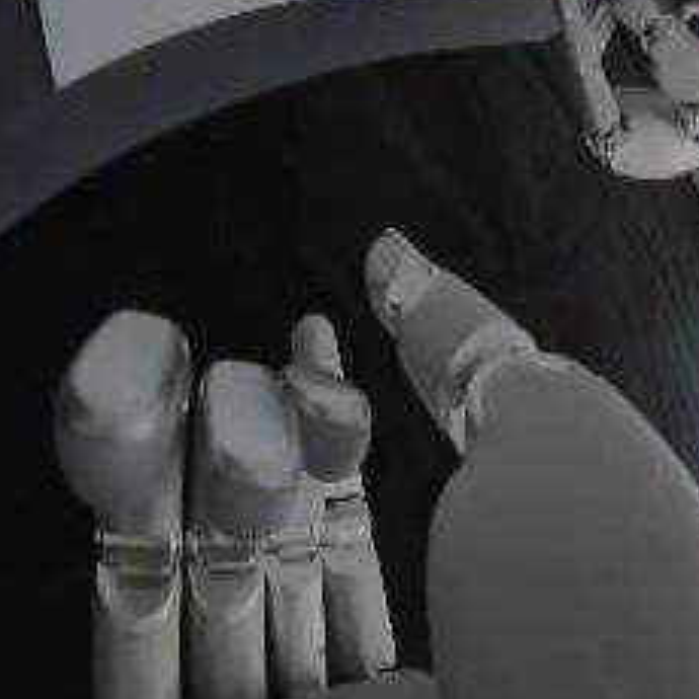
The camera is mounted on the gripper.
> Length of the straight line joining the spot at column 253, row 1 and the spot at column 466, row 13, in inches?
about 12.9 inches
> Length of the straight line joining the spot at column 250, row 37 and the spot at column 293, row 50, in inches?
about 2.5 inches
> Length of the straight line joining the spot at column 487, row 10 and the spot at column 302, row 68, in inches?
about 10.8 inches
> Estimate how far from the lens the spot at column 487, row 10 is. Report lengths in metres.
about 0.475 metres
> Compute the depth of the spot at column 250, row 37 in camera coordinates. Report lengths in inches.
about 11.7 inches
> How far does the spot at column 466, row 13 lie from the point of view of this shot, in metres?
about 0.460 metres
